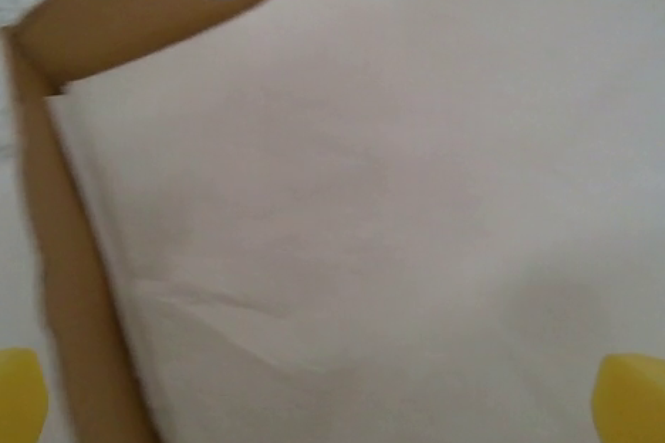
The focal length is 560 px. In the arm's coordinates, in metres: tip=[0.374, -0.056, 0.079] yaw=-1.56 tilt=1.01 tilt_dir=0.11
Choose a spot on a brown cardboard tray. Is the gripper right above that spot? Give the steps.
Brown cardboard tray: at (74, 288)
Spot straight below the gripper: (344, 416)
Offset right in the picture ≈ -0.063 m
Offset up in the picture ≈ 0.027 m
Picture right, in the arm's axes = (cos(yaw), sin(yaw)) = (cos(-1.56), sin(-1.56)) = (0.011, -1.000)
Picture up, in the arm's axes = (-sin(yaw), cos(yaw)) = (1.000, 0.011)
Move = offset right × picture right + offset up × picture up = -0.063 × (0.011, -1.000) + 0.027 × (1.000, 0.011) = (0.026, 0.063) m
Target = tip + move = (0.374, -0.056) + (0.026, 0.063) = (0.400, 0.007) m
Distance to move = √(0.026² + 0.063²) = 0.068 m
Lined up (within 0.02 m)? 0.068 ≥ 0.02, so no
